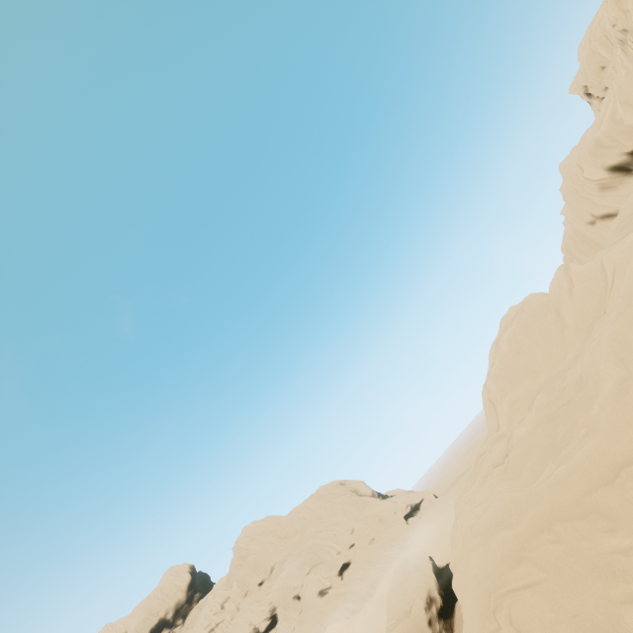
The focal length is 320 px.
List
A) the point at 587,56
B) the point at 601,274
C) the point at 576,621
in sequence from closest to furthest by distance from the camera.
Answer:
the point at 576,621
the point at 601,274
the point at 587,56

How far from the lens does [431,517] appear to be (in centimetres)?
5094

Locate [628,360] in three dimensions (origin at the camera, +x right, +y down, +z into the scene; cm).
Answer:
(1212, 171, 1229)

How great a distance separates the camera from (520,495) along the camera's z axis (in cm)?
1407

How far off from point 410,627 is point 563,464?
2994 centimetres

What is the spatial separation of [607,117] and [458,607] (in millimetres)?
44912

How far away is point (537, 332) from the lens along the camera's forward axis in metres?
17.6

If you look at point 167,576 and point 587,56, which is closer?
point 587,56

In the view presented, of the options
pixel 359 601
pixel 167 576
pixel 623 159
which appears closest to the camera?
pixel 623 159

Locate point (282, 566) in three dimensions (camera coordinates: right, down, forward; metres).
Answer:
(-6.68, 48.92, 62.00)

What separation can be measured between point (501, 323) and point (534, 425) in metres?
6.34

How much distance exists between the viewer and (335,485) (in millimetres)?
75125

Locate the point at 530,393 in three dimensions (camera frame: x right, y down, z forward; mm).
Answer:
(11671, 4178, 17250)

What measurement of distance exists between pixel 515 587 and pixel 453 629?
27611 mm

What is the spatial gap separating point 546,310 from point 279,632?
6861cm

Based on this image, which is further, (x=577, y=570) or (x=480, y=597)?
(x=480, y=597)

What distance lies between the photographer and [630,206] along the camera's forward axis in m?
21.0

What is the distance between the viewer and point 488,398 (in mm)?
19375

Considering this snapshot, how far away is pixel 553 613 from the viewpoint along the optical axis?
34.8 ft

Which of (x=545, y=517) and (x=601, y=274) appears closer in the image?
(x=545, y=517)

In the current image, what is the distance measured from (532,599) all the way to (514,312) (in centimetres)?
1347

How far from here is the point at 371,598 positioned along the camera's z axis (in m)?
48.4

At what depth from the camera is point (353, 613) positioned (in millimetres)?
48531
